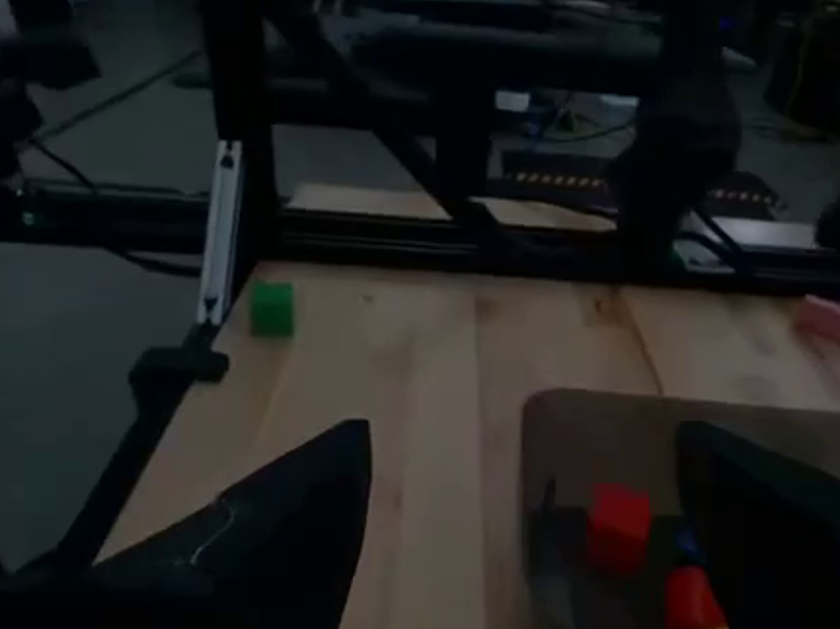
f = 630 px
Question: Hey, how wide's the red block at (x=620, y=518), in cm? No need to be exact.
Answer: About 3 cm, judging by the image.

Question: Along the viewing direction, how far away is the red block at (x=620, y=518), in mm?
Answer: Around 314 mm.

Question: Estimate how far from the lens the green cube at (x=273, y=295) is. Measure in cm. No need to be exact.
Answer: It's about 47 cm away.

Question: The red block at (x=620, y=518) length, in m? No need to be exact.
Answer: Estimated 0.04 m.

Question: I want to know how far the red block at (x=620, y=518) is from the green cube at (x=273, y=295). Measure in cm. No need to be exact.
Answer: roughly 30 cm

